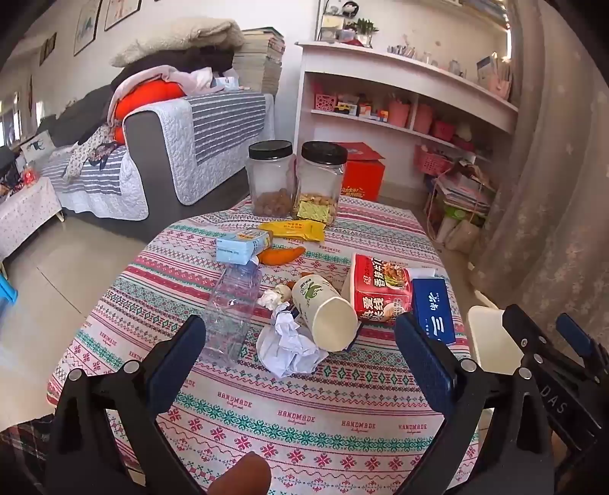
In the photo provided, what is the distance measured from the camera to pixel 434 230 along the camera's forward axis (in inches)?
40.68

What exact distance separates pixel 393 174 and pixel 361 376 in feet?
4.129

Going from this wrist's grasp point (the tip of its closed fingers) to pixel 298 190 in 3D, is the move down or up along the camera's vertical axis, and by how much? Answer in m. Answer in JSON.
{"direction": "up", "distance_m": 0.163}

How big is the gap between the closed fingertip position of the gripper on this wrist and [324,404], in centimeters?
17.4

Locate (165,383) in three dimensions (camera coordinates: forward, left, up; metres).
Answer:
(0.065, 0.049, -0.048)

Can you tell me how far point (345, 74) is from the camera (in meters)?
0.656

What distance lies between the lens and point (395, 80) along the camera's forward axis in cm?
62.2

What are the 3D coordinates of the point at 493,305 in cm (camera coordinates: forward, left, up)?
(67.4, -76.6, -21.2)

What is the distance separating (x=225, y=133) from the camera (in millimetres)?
712

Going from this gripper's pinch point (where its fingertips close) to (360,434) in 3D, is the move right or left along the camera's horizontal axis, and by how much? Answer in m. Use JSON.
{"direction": "right", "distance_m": 0.068}

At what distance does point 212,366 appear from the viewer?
25.2 cm

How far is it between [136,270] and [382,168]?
93.2 centimetres

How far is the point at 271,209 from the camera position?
20.12 inches

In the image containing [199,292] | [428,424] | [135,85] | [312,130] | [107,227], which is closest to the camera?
[428,424]

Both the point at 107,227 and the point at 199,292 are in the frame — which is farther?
the point at 107,227

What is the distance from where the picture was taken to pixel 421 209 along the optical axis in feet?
4.102

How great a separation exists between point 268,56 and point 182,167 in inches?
27.87

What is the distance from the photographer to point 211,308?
28.2 centimetres

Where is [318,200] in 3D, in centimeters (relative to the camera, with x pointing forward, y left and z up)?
(48.9, -3.8, 10.9)

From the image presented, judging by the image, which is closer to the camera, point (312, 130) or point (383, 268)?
point (383, 268)

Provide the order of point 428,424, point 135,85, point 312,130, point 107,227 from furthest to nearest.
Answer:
point 312,130
point 107,227
point 135,85
point 428,424

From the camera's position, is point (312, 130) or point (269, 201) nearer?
point (269, 201)

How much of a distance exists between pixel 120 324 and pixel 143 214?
52.0cm

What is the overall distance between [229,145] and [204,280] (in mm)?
599

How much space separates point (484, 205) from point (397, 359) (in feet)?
3.000

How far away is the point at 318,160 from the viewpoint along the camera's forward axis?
413 millimetres

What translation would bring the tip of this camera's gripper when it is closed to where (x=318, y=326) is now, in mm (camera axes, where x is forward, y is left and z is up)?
(103, -19, -42)
